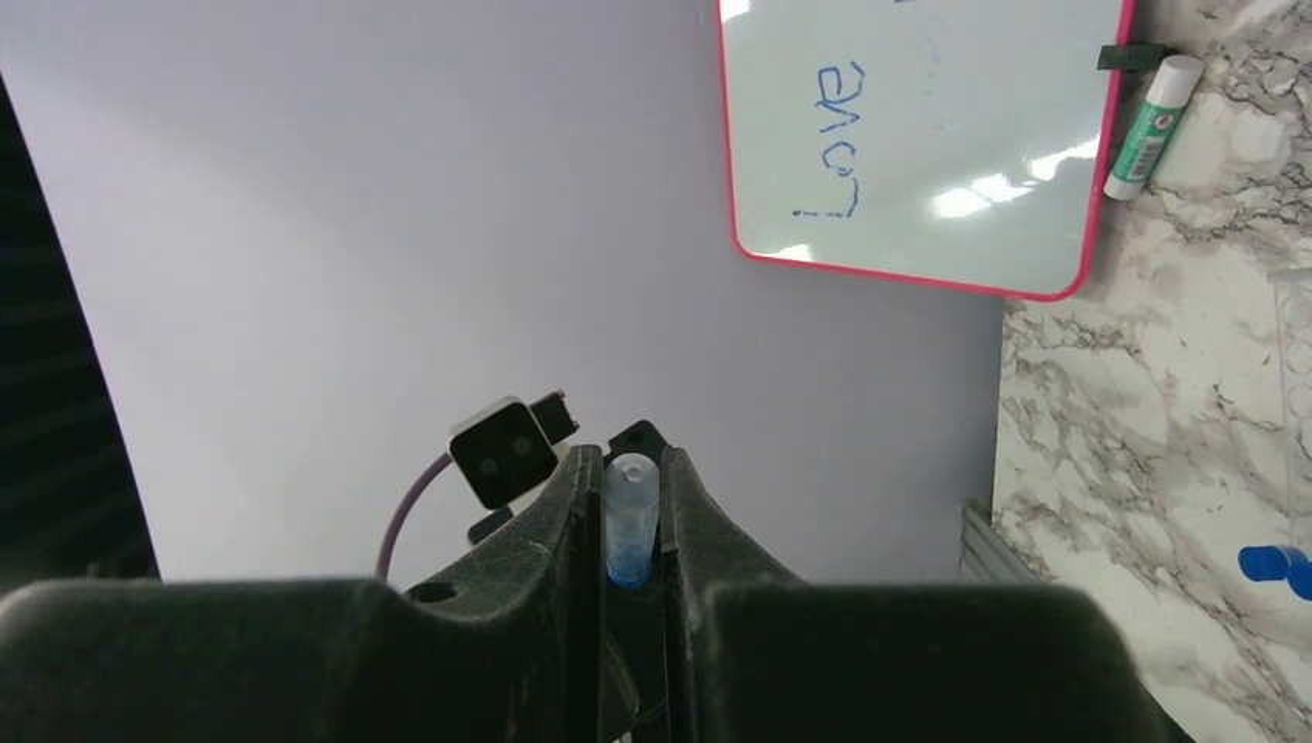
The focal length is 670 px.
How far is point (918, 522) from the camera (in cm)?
72.2
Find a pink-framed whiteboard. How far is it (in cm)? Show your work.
Position in the image: (929, 140)
Opposite edges: (727, 150), (1107, 150)
Span in pixels = 1107 - 727 = 380 px
Physical span: about 29.1 cm
Distance = focal length * physical span / span in pixels = 670 * 29.1 / 380 = 51.3 cm
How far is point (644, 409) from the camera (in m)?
0.699
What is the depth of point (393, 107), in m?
0.625
